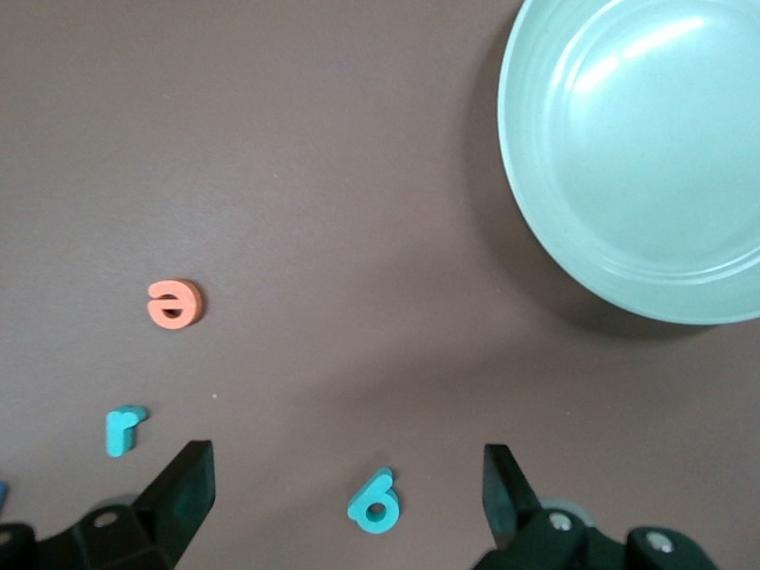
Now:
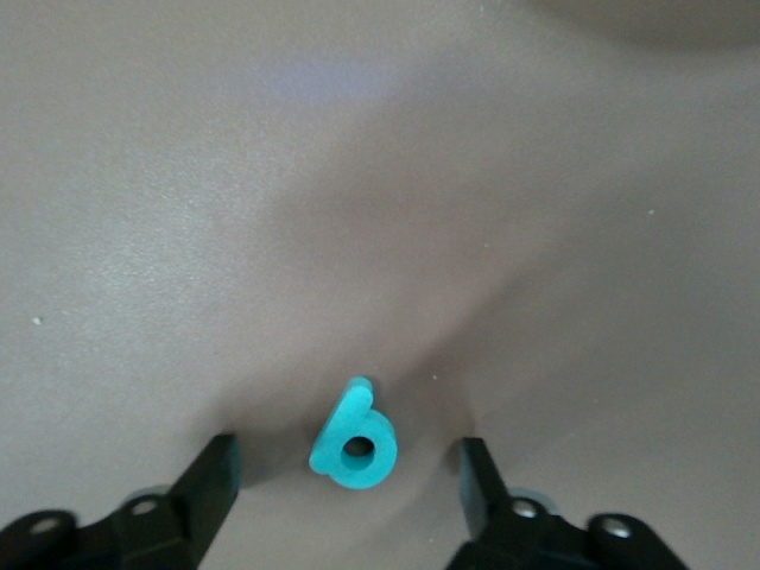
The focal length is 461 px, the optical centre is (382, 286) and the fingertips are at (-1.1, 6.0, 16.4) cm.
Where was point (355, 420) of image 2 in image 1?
[379, 493]
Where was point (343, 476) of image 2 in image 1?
[365, 524]
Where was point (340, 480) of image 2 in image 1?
[362, 526]
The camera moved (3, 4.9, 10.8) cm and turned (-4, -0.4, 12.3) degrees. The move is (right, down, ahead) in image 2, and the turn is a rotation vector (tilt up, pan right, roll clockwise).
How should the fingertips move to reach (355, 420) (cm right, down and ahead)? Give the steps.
Match in image 1: (379, 493)
Lens distortion: small
Without the rotation = (379, 493) rotated by (4, 0.4, -12.3) degrees = (422, 451)
Shift in x = 422 - 355 = 67 px
Pixels from centre = 422 - 382 = 40 px
Depth = (focal length · move right - pixels from centre · move ahead) / shift = (461 · 3 - 40 · 10.8) / 67 = (1383 - 432) / 67 = 951 / 67 = 14.2 cm
Right of the camera = (x - centre x) · depth / focal length = (355 - 382) · 14.2 / 461 = -0.8 cm
Down from the camera = (y - centre y) · depth / focal length = (420 - 286) · 14.2 / 461 = 4.1 cm
Offset = (right, down, depth) - fingertips = (-0.8, 4.1, 14.2) - (-1.1, 6.0, 16.4) = (0.3, -1.9, -2.2) cm
Between the fingers? no
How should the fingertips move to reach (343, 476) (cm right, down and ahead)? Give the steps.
Match in image 1: (365, 524)
Lens distortion: small
Without the rotation = (365, 524) rotated by (4, 0.4, -12.3) degrees = (415, 483)
Shift in x = 415 - 343 = 72 px
Pixels from centre = 415 - 382 = 33 px
Depth = (focal length · move right - pixels from centre · move ahead) / shift = (461 · 3 - 33 · 10.8) / 72 = (1383 - 356.4) / 72 = 1026.6 / 72 = 14.3 cm
Right of the camera = (x - centre x) · depth / focal length = (343 - 382) · 14.3 / 461 = -1.2 cm
Down from the camera = (y - centre y) · depth / focal length = (476 - 286) · 14.3 / 461 = 5.9 cm
Offset = (right, down, depth) - fingertips = (-1.2, 5.9, 14.3) - (-1.1, 6.0, 16.4) = (-0.1, -0.1, -2.1) cm
Between the fingers? yes
